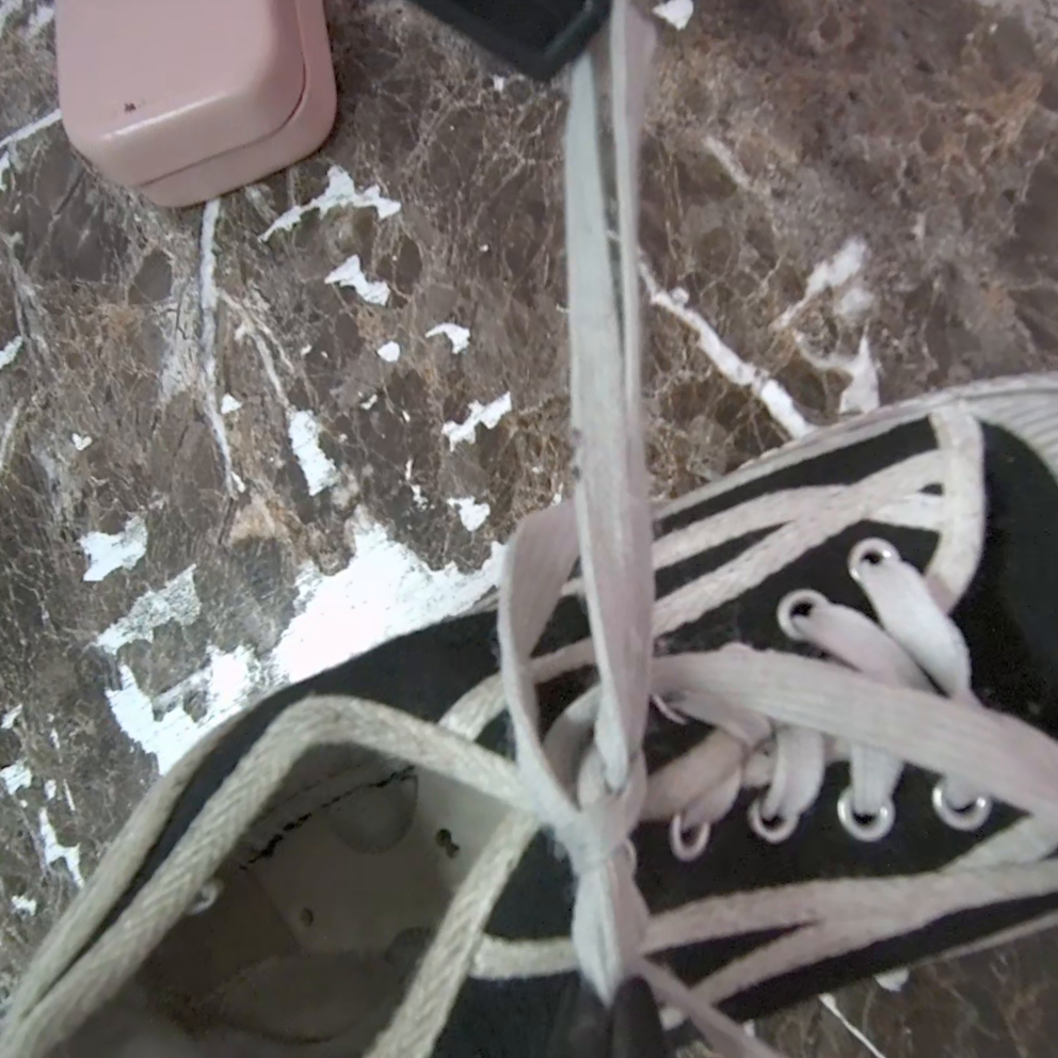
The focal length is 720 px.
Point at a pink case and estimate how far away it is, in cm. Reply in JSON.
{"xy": [194, 60], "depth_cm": 19.0}
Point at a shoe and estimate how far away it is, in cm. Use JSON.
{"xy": [1026, 642], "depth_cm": 12.1}
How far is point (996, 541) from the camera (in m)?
0.125
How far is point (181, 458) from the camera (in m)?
0.211
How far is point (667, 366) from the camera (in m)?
0.182
